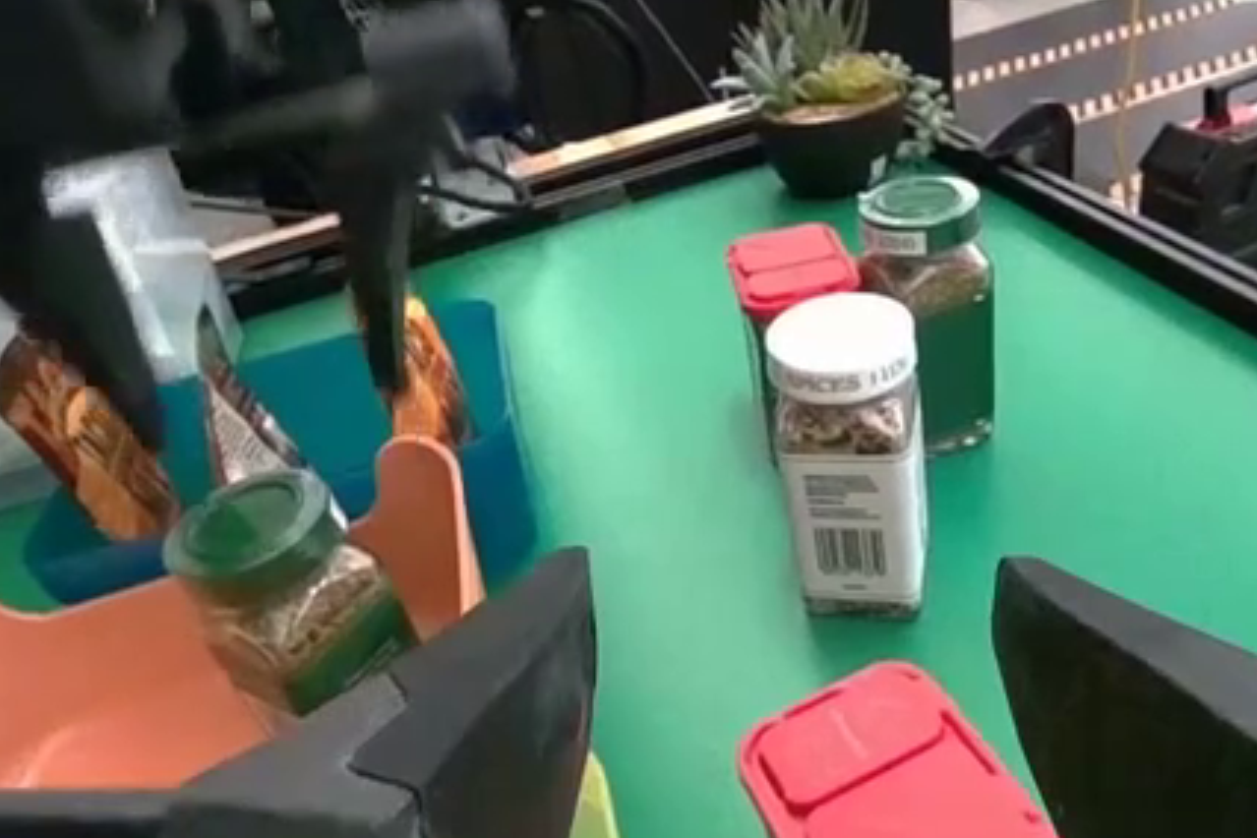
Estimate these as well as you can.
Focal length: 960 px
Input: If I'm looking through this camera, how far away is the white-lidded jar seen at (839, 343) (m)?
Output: The white-lidded jar seen at (839, 343) is at a depth of 0.284 meters.
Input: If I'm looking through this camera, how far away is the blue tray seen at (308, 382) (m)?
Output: The blue tray seen at (308, 382) is at a depth of 0.452 meters.
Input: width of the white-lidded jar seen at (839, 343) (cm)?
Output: From the image, the width of the white-lidded jar seen at (839, 343) is estimated at 4.4 centimeters.
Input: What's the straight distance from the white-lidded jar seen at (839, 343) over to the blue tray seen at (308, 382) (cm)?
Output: Taking depth into account, the white-lidded jar seen at (839, 343) and the blue tray seen at (308, 382) are 28.4 centimeters apart.
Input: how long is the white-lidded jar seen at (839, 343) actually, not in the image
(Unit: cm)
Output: The estimate for the length of the white-lidded jar seen at (839, 343) is 11.0 centimeters.
